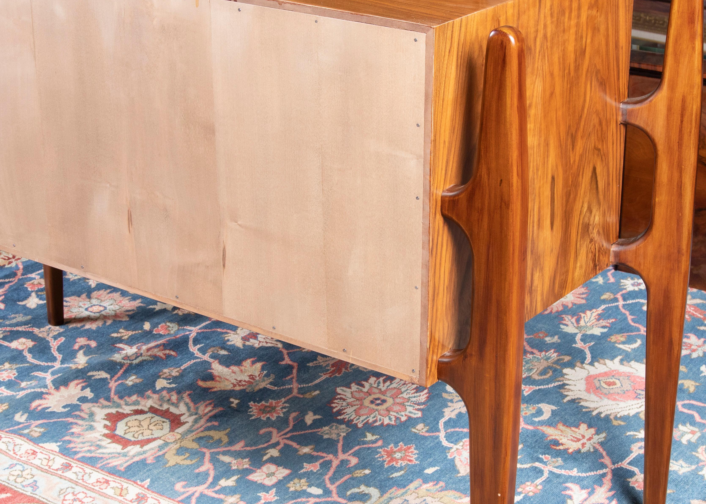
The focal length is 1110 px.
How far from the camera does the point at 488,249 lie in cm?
109

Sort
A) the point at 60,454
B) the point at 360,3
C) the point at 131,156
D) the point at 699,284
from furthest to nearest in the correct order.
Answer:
the point at 699,284
the point at 60,454
the point at 131,156
the point at 360,3

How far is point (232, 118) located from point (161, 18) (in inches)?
5.5

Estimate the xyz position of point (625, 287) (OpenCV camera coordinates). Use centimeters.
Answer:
(56, 7, 235)

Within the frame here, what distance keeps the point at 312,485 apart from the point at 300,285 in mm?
554

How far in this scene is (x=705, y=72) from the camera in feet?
7.36

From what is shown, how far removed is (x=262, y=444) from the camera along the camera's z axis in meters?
1.76

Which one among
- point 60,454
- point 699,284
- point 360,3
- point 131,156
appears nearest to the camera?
point 360,3

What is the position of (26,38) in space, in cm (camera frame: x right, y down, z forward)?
(-40, -26, 135)

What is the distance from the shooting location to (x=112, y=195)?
134 cm

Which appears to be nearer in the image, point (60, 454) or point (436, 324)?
point (436, 324)

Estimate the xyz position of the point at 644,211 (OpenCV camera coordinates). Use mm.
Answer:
(626, -86, 2463)

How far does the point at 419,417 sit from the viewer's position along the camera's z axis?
1.85m

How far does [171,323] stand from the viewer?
215cm

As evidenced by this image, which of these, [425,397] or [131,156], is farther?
[425,397]

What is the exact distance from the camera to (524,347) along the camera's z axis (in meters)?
1.98

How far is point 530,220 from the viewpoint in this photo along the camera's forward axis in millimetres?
1195

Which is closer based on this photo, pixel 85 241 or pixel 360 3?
pixel 360 3

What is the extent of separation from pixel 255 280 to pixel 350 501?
519 mm

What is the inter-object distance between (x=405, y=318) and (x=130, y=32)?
1.48 ft

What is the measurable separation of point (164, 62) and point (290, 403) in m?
0.81

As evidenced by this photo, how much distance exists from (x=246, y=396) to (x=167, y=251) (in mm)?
642

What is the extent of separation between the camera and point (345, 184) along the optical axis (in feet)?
3.69
